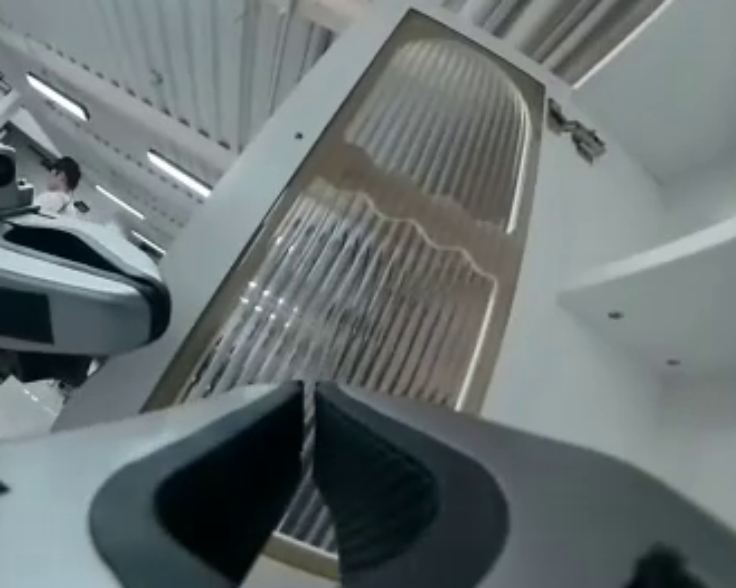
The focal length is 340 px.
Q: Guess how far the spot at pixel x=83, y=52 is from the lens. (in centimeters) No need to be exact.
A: Approx. 213 cm
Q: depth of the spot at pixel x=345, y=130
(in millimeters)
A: Approx. 276 mm
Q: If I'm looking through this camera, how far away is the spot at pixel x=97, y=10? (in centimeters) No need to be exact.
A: Approx. 156 cm
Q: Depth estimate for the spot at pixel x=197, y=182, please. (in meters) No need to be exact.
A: Approx. 3.05 m
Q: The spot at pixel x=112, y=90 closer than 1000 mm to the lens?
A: No
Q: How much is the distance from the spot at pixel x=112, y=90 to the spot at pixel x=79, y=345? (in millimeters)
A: Approx. 4146 mm
